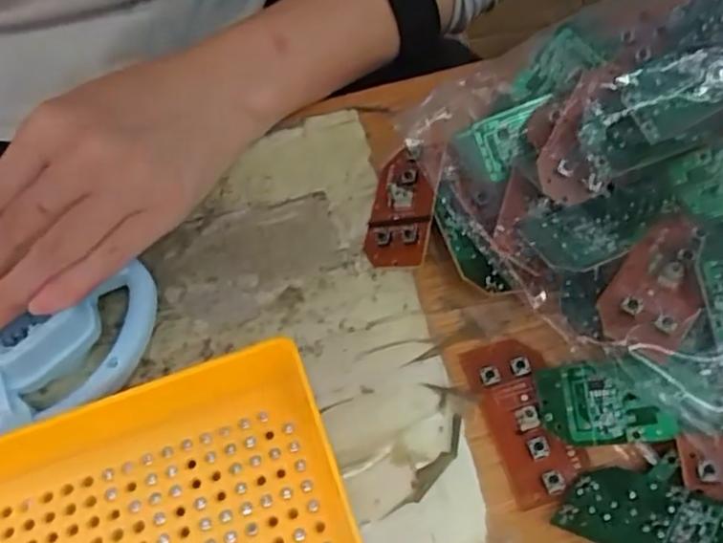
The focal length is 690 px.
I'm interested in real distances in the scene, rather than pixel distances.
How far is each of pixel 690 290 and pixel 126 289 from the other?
212 mm

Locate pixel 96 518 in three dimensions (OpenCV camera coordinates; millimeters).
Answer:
(-88, 82, 231)

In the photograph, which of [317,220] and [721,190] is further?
[317,220]

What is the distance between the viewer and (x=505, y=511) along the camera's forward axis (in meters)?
0.235

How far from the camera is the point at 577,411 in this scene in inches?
9.52

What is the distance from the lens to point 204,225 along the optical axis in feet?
0.993

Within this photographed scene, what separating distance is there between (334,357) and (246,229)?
73mm

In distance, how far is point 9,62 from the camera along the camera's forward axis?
1.076ft

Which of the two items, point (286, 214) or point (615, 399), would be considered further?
point (286, 214)

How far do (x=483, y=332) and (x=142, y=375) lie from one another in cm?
13.4

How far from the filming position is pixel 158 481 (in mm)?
235

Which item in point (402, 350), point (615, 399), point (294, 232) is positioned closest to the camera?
point (615, 399)

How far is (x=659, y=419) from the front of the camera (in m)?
0.234

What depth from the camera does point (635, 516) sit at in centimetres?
21.5

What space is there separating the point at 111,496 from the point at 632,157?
0.225m

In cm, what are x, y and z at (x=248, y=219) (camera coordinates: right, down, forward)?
(-5.0, -2.3, 30.4)

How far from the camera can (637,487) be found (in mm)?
222

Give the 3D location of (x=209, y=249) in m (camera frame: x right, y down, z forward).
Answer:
(-0.065, -0.010, 0.297)

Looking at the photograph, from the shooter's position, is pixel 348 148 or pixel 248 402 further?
pixel 348 148

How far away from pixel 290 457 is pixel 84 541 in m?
0.072

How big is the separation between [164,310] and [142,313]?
1.4 cm

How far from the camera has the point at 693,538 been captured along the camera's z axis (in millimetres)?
202

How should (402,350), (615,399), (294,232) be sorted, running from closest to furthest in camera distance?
(615,399) < (402,350) < (294,232)
